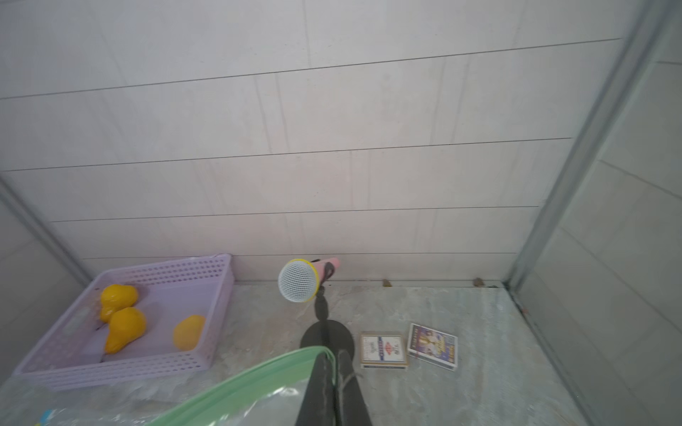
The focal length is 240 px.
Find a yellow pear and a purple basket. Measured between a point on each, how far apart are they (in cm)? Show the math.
Yellow pear: at (126, 323), depth: about 53.5 cm
Purple basket: at (183, 287), depth: about 66.7 cm
Offset across the image: about 6.3 cm
Depth offset = 66.7 - 53.5 = 13.2 cm
Distance = sqrt(offset across the image^2 + depth offset^2) = sqrt(6.3^2 + 13.2^2) = 14.6 cm
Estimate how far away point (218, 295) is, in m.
0.536
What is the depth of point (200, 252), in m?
0.627
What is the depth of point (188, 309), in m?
0.614
